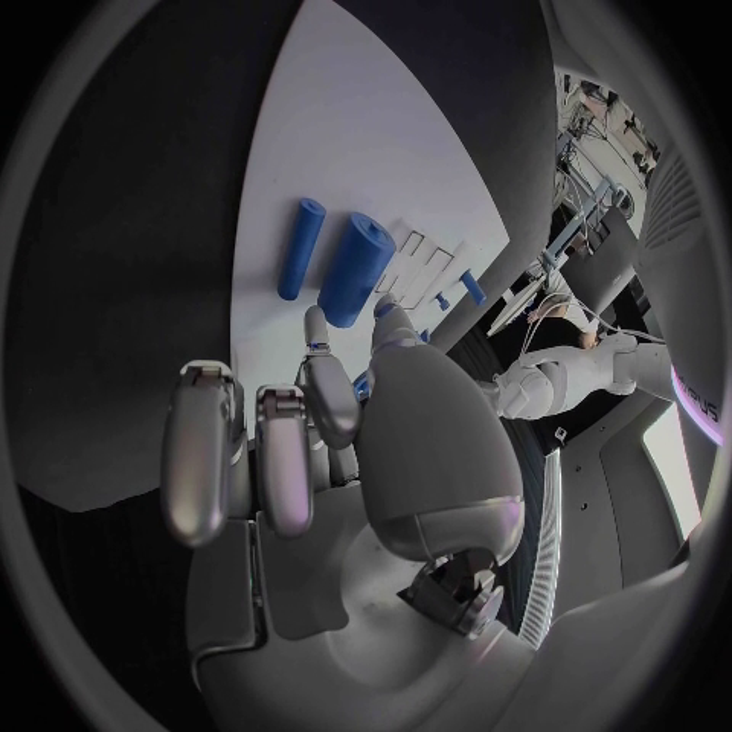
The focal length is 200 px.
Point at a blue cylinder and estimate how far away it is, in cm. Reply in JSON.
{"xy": [366, 247], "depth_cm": 10.6}
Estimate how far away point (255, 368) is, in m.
0.177
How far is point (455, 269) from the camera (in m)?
0.243
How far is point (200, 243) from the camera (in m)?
0.079
